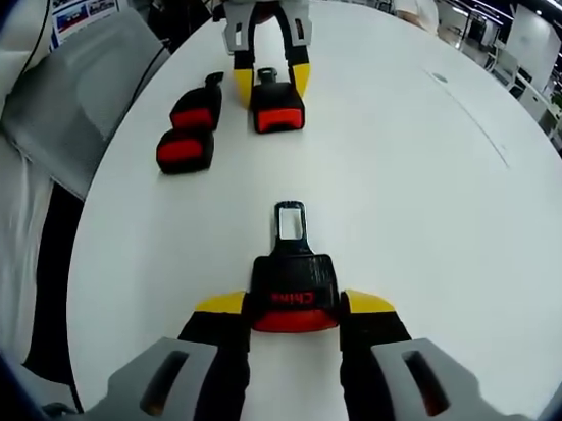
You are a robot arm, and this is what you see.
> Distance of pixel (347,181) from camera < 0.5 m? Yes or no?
Yes
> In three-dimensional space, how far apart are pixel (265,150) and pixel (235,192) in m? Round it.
About 0.05 m
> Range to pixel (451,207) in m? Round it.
About 0.17 m
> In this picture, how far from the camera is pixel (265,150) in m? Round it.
About 0.20 m
